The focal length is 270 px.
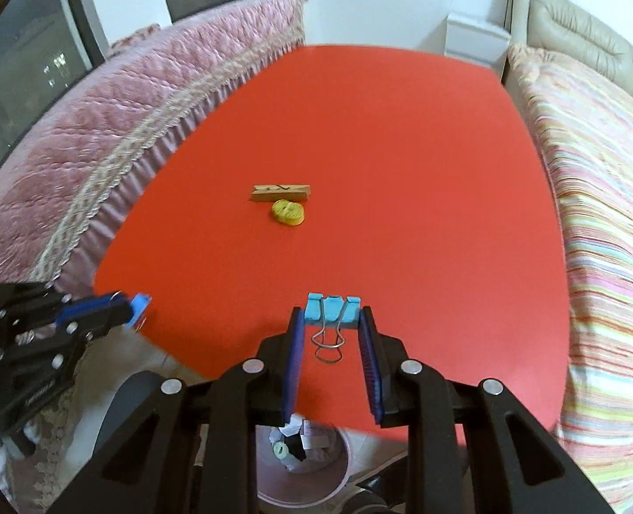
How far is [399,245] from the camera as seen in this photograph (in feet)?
0.760

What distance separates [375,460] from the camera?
49.5cm

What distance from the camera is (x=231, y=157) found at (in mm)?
328

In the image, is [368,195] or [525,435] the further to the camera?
[368,195]

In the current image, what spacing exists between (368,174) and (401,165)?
42mm

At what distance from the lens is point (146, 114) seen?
31.8 cm

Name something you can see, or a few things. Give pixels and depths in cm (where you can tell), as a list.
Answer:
- pink trash bin (303, 488)
- striped bed (616, 228)
- light blue binder clip (331, 310): 12.4 cm
- wooden clothespin (281, 192): 26.5 cm
- small yellow tape roll (288, 213): 25.0 cm

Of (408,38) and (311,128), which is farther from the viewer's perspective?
(408,38)

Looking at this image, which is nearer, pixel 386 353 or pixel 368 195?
pixel 386 353

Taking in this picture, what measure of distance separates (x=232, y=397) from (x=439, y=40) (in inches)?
78.57

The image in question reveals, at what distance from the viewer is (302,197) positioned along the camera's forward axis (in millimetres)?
264

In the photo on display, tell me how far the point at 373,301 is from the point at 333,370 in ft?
0.203

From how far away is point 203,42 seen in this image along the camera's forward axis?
0.332m

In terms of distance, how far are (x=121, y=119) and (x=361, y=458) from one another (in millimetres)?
807

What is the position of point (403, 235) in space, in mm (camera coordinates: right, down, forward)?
(78, -19, 236)

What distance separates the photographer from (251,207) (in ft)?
0.907

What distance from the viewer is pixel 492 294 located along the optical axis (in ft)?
0.640

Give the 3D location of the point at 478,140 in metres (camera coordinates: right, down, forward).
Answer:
(0.217, -0.156, 0.294)
